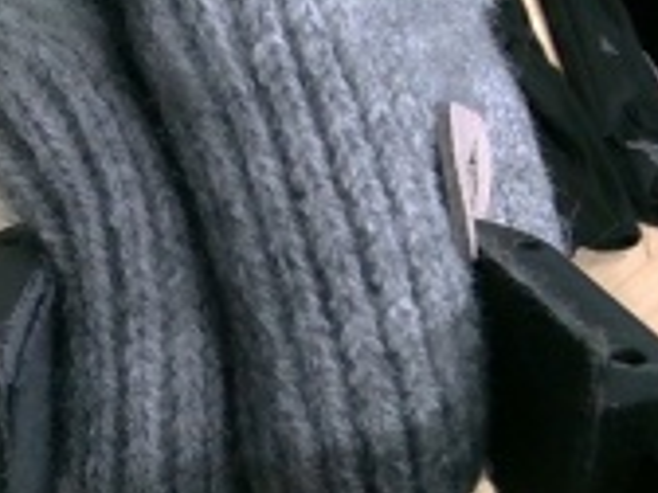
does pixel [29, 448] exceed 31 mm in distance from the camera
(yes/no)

Yes

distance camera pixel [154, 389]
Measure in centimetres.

8 cm

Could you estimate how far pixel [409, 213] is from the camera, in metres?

0.08 m

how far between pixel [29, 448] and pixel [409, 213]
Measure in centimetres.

4 cm

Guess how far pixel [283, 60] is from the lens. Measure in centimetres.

8 cm

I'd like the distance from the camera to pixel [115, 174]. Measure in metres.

0.08 m

